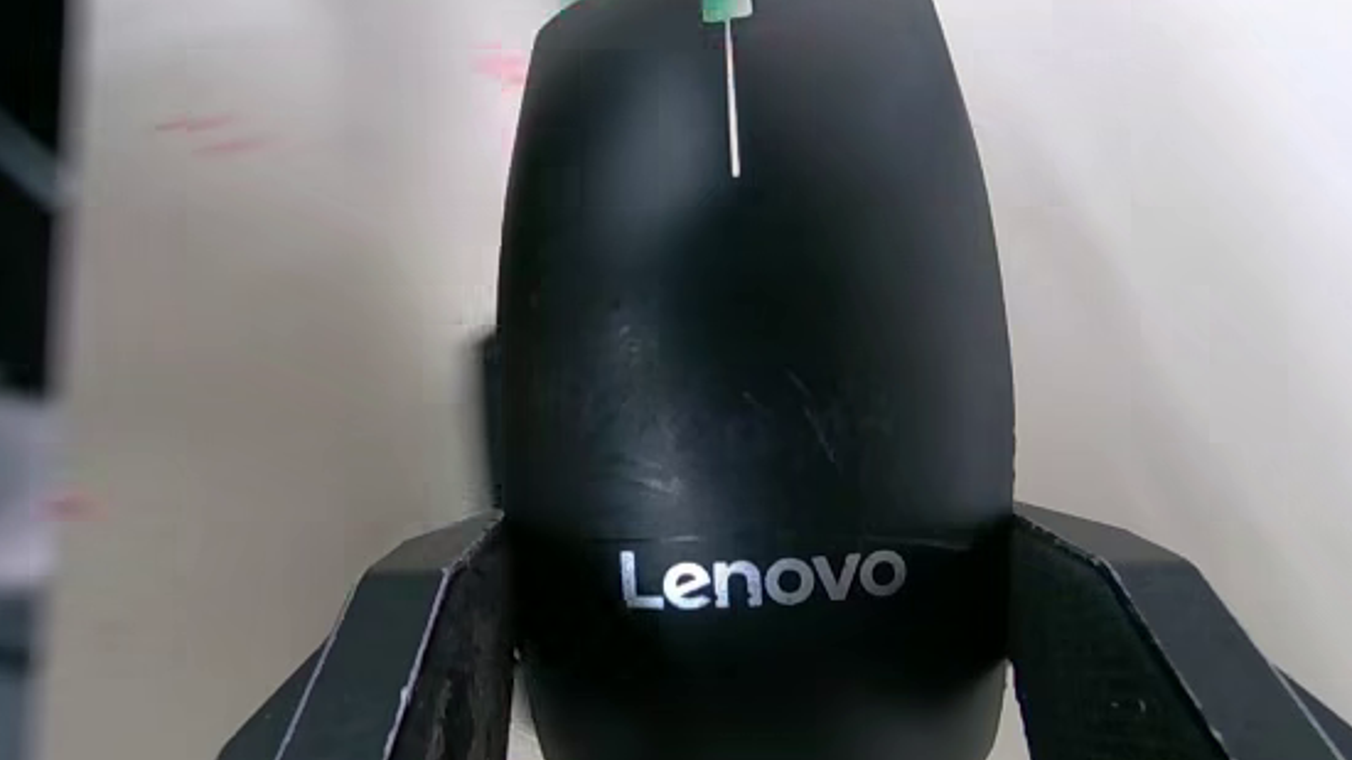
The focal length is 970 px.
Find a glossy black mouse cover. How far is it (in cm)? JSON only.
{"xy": [760, 389], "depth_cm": 8.7}
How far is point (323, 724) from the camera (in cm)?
6.1
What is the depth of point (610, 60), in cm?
10.1
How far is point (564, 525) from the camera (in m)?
0.091
